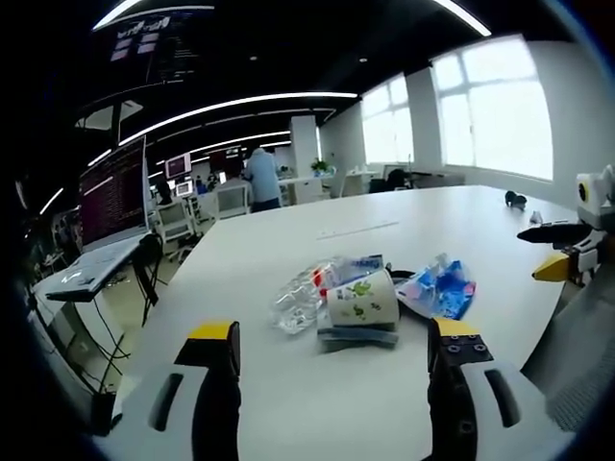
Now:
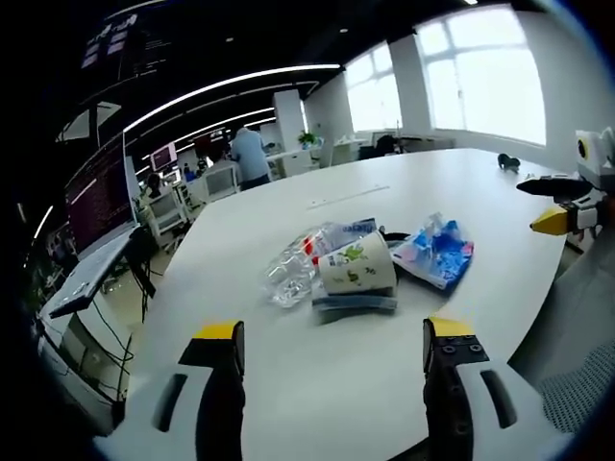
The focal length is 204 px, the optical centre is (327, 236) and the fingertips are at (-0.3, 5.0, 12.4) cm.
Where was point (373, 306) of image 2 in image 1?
[375, 340]
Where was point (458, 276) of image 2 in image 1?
[458, 314]
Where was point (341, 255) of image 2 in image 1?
[349, 290]
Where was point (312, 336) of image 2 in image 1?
[316, 363]
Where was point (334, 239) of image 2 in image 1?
[342, 273]
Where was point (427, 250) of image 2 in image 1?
[430, 289]
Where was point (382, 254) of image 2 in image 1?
[388, 291]
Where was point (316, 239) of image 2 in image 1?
[325, 271]
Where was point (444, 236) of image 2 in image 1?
[447, 276]
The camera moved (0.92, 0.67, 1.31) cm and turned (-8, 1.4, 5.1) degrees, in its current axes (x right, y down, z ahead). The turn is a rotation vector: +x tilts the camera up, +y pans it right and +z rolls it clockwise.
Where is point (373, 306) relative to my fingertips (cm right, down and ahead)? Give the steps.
Same point in image 1: (375, 340)
Lens distortion: too large to triangulate
Depth ≈ 23.0 cm
Right of the camera ≈ 5.5 cm
Down from the camera ≈ 8.4 cm
Offset = (right, down, depth) - fingertips = (5.5, 8.4, 23.0) - (-0.3, 5.0, 12.4) = (5.8, 3.4, 10.6) cm
Between the fingers? no
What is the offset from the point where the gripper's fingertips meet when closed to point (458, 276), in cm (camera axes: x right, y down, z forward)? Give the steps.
Same point in image 1: (458, 314)
Lens distortion: too large to triangulate
Depth ≈ 23.3 cm
Right of the camera ≈ 17.9 cm
Down from the camera ≈ 5.4 cm
Offset = (right, down, depth) - fingertips = (17.9, 5.4, 23.3) - (-0.3, 5.0, 12.4) = (18.2, 0.4, 10.9) cm
Between the fingers? no
